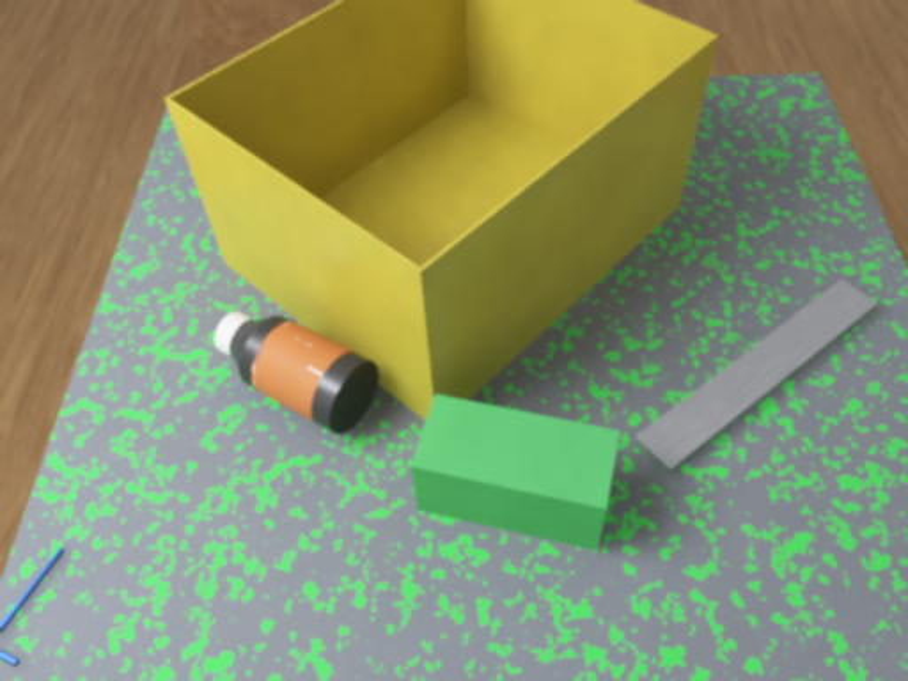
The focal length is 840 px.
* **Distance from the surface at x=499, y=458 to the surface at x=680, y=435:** 13.3 cm
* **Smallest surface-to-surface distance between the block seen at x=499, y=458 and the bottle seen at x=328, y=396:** 5.6 cm
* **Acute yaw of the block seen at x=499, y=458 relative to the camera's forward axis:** 72 degrees
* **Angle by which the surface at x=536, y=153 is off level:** 0 degrees
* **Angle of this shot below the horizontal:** 52 degrees
